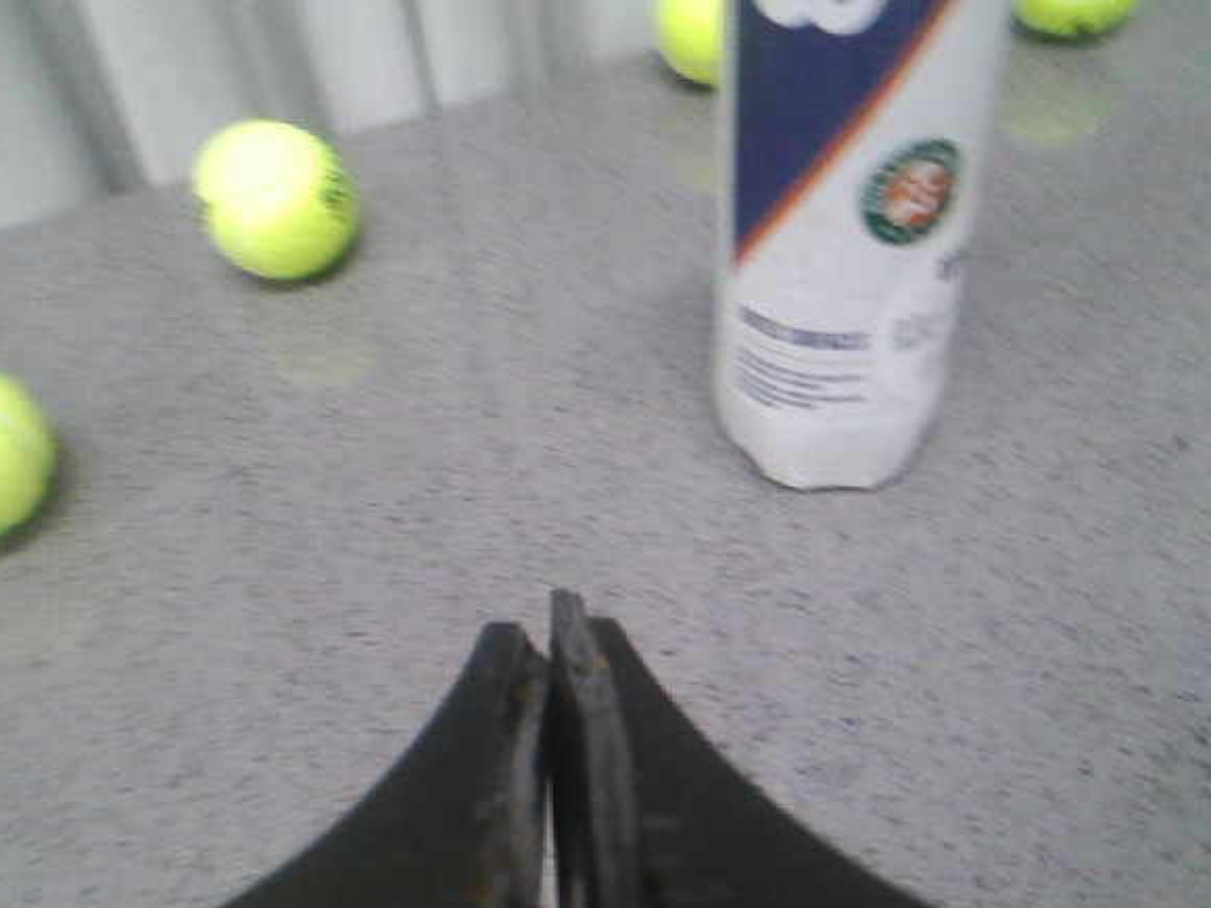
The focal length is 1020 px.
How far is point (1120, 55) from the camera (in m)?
0.509
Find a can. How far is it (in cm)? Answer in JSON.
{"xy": [857, 124], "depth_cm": 25.1}
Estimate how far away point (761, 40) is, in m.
0.243
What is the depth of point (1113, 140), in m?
0.458
